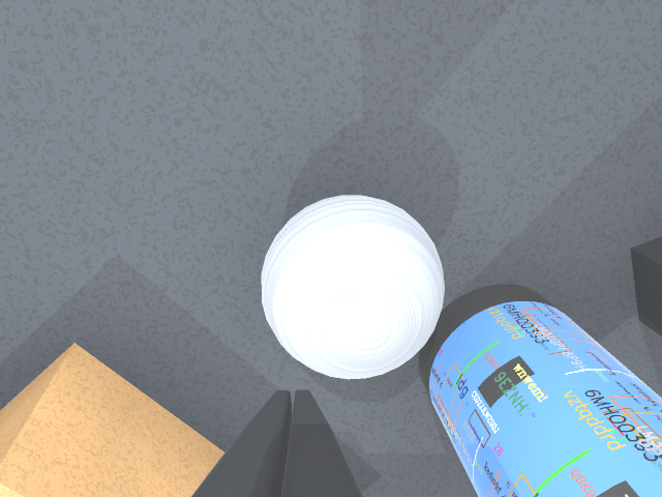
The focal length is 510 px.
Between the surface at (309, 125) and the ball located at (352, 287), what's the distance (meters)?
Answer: 0.065 meters
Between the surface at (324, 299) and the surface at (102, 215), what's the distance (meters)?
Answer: 0.088 meters
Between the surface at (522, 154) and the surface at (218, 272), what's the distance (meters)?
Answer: 0.119 meters
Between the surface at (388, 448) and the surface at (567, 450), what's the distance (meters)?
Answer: 0.111 meters
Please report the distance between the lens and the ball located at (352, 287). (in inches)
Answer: 5.3 inches
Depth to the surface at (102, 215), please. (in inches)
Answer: 6.8 inches
